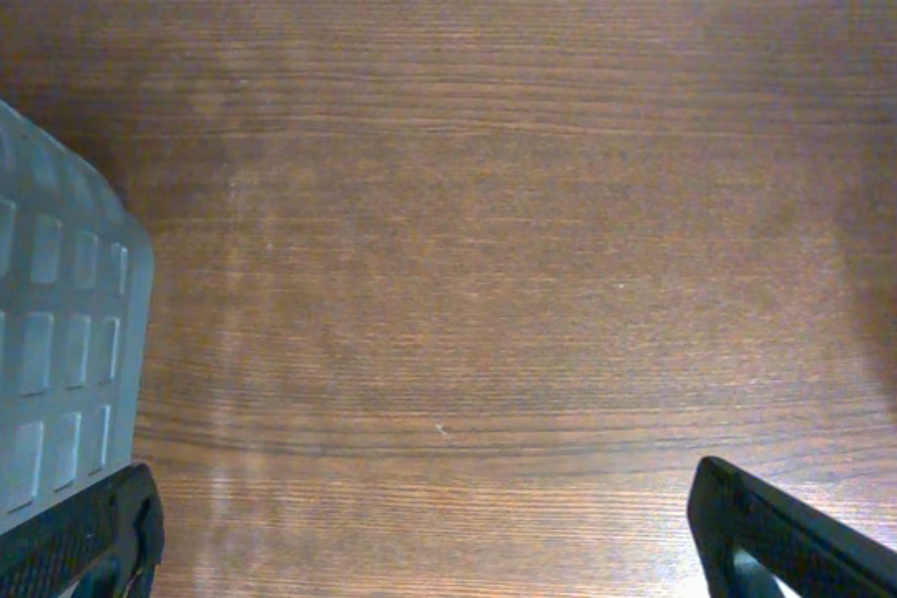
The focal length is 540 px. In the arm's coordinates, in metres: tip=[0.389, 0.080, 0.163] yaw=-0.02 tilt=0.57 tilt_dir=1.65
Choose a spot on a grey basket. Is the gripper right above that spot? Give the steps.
Grey basket: at (25, 258)
Spot straight below the gripper: (448, 406)
Error right in the picture ≈ -0.132 m
Error up in the picture ≈ 0.053 m
Picture right, in the arm's axes = (cos(yaw), sin(yaw)) = (cos(-0.02), sin(-0.02)) = (1.000, -0.020)
Picture up, in the arm's axes = (-sin(yaw), cos(yaw)) = (0.020, 1.000)
Move = error right * picture right + error up * picture up = -0.132 * (1.000, -0.020) + 0.053 * (0.020, 1.000) = (-0.131, 0.056) m
New position = tip + move = (0.389, 0.080) + (-0.131, 0.056) = (0.258, 0.136) m
Length of the move = sqrt((-0.131)^2 + 0.056^2) = 0.142 m
Lined up (within 0.02 m)? 0.142 >= 0.02, so no
